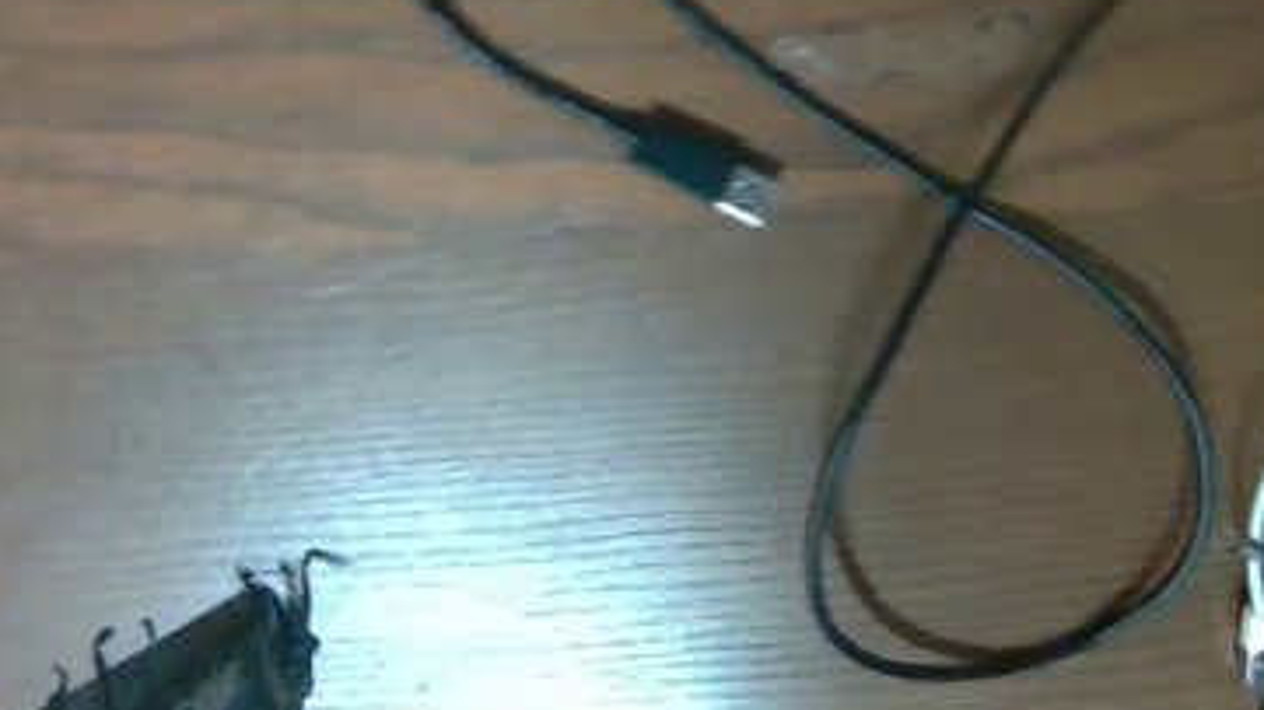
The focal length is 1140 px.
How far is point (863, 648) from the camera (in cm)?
33.7
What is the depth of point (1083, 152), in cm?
31.8
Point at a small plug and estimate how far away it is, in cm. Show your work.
Location: (688, 148)
Edge pixels: (638, 129), (772, 197)
Apparent size = sqrt((772 - 638)^2 + (197 - 129)^2) = 150 px
Actual size ≈ 4.0 cm
Distance from the camera = focal length * actual size / apparent size = 1140 * 4.0 / 150 = 30.4 cm
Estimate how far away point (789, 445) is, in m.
0.33
